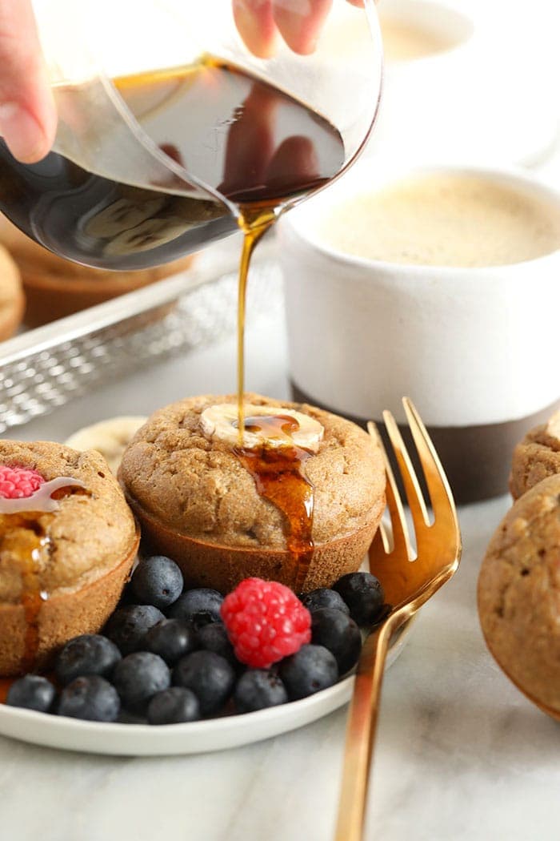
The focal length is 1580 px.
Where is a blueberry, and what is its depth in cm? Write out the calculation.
Position in the image: (140, 679)
Edges: (125, 706), (155, 654)
Size in pixels = sqrt((155 - 125)^2 + (706 - 654)^2) = 60 px
Real size: about 1.4 cm
Distance = focal length * real size / size in pixels = 1580 * 1.4 / 60 = 36.9 cm
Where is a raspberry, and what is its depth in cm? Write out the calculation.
Position in the image: (265, 622)
Edges: (234, 589), (294, 653)
Size in pixels = sqrt((294 - 234)^2 + (653 - 589)^2) = 88 px
Real size: about 2.1 cm
Distance = focal length * real size / size in pixels = 1580 * 2.1 / 88 = 37.7 cm
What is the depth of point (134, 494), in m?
0.421
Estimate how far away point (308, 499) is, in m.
0.408
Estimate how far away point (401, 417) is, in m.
0.476
